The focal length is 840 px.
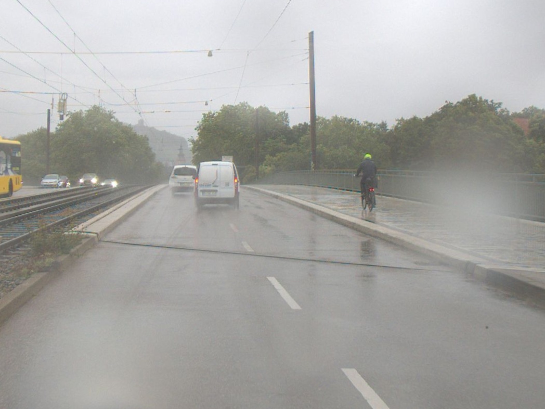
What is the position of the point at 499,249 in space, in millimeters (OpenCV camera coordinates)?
(4030, 758, 15359)

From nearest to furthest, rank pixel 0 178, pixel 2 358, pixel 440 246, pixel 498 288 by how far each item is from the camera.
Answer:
pixel 2 358
pixel 498 288
pixel 440 246
pixel 0 178

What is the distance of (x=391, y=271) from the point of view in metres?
13.8

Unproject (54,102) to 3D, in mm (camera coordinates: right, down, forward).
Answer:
(-16944, -7569, 64061)

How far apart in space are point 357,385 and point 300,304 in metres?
3.88

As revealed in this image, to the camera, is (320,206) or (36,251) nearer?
(36,251)

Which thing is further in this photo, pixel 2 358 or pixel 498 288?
pixel 498 288

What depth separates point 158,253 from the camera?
16314 mm

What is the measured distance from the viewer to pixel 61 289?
11321 millimetres

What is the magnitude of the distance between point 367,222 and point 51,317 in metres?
15.0

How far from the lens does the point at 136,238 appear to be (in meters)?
19.5

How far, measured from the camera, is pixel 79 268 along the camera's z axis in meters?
14.1

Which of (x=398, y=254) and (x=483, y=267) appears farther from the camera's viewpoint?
(x=398, y=254)

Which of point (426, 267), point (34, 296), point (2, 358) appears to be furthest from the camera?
point (426, 267)

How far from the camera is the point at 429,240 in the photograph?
1764 centimetres

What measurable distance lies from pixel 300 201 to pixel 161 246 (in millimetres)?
19688

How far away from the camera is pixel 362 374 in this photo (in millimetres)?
6768

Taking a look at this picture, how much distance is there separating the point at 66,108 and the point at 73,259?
52720 millimetres

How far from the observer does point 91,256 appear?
47.3 feet

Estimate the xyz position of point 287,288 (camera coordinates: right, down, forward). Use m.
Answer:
(0.20, 1.09, 11.64)

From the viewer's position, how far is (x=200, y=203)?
3062 cm

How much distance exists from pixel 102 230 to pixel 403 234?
22.9 feet

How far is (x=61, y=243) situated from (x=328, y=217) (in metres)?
14.9
